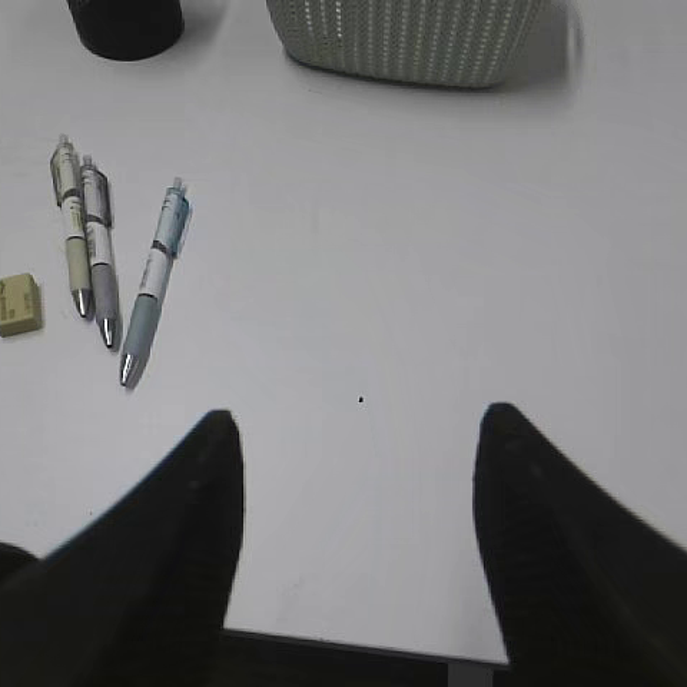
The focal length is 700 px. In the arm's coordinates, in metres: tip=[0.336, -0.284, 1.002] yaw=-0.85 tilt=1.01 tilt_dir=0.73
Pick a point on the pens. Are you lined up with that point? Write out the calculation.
Pens: pixel (155, 279)
Where the gripper would land if lowered straight down: (369, 653)
Offset right in the picture ≈ -0.115 m
Offset up in the picture ≈ 0.187 m
Picture right, in the arm's axes = (cos(yaw), sin(yaw)) = (cos(-0.85), sin(-0.85)) = (0.660, -0.751)
Picture up, in the arm's axes = (-sin(yaw), cos(yaw)) = (0.751, 0.660)
Move = offset right · picture right + offset up · picture up = -0.115 · (0.660, -0.751) + 0.187 · (0.751, 0.660) = (0.065, 0.210) m
Target = tip + move = (0.336, -0.284) + (0.065, 0.210) = (0.401, -0.074) m
Distance to move = √(0.065² + 0.210²) = 0.220 m
Lined up (within 0.02 m)? 0.220 ≥ 0.02, so no
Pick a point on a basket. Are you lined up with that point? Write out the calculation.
Basket: pixel (404, 35)
Where the gripper would land if lowered straight down: (369, 653)
Offset right in the picture ≈ 0.030 m
Offset up in the picture ≈ 0.356 m
Picture right, in the arm's axes = (cos(yaw), sin(yaw)) = (cos(-0.85), sin(-0.85)) = (0.660, -0.751)
Picture up, in the arm's axes = (-sin(yaw), cos(yaw)) = (0.751, 0.660)
Move = offset right · picture right + offset up · picture up = 0.030 · (0.660, -0.751) + 0.356 · (0.751, 0.660) = (0.287, 0.212) m
Target = tip + move = (0.336, -0.284) + (0.287, 0.212) = (0.623, -0.072) m
Distance to move = √(0.287² + 0.212²) = 0.357 m
Lined up (within 0.02 m)? 0.357 ≥ 0.02, so no
